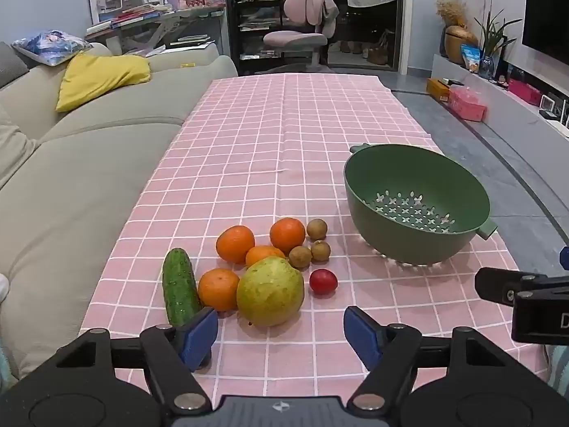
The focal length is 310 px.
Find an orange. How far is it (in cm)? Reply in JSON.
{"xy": [234, 242], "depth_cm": 34.6}
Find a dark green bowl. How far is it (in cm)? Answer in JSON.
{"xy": [416, 206], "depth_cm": 43.1}
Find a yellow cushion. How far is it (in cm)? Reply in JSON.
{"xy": [89, 77], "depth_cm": 99.3}
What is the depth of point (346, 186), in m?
0.340
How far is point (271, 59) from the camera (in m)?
2.427
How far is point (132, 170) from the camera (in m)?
0.572
